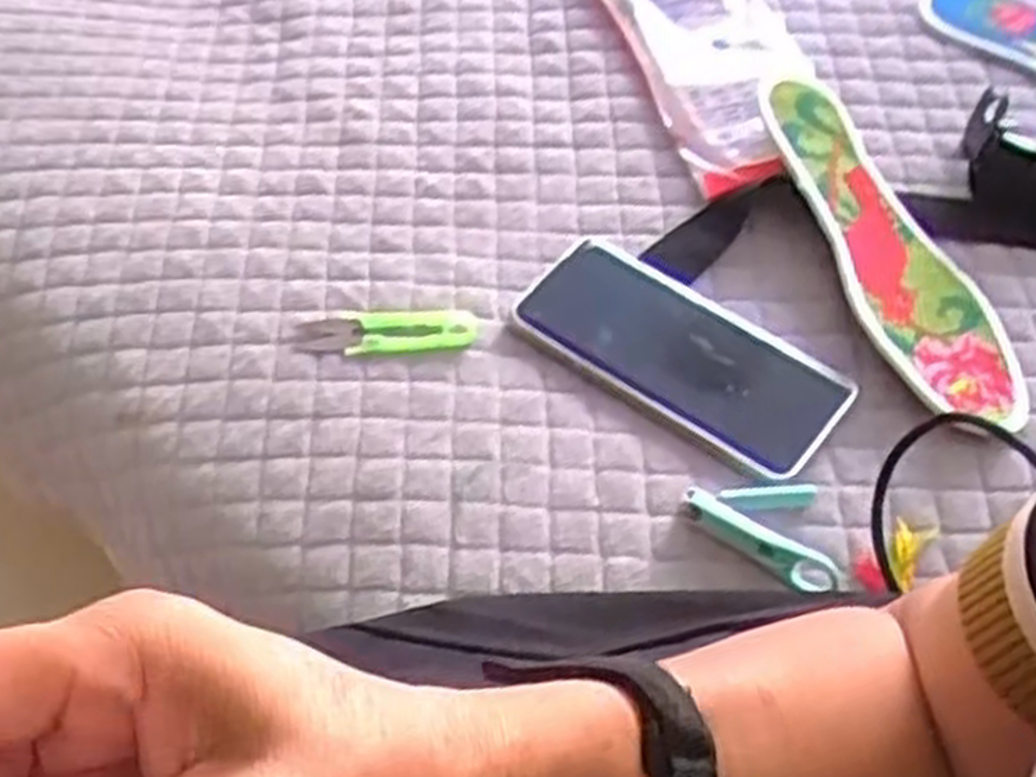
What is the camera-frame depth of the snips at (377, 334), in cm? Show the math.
Edge pixels: (294, 335), (481, 332)
Actual size across the line of sight ≈ 9.7 cm
Apparent size = √((481 - 294)² + (335 - 332)²) = 187 px
Focal length ≈ 1110 px
Distance from the camera = focal length × actual size / apparent size = 1110 × 9.7 / 187 = 57.6 cm
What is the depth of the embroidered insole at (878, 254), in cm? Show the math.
Edge pixels: (759, 88), (1015, 434)
Actual size across the line of sight ≈ 23.1 cm
Apparent size = √((1015 - 759)² + (434 - 88)²) = 430 px
Distance from the camera = focal length × actual size / apparent size = 1110 × 23.1 / 430 = 59.6 cm
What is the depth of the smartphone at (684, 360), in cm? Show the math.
Edge pixels: (543, 275), (824, 444)
Actual size across the line of sight ≈ 16.7 cm
Apparent size = √((824 - 543)² + (444 - 275)²) = 328 px
Distance from the camera = focal length × actual size / apparent size = 1110 × 16.7 / 328 = 56.5 cm
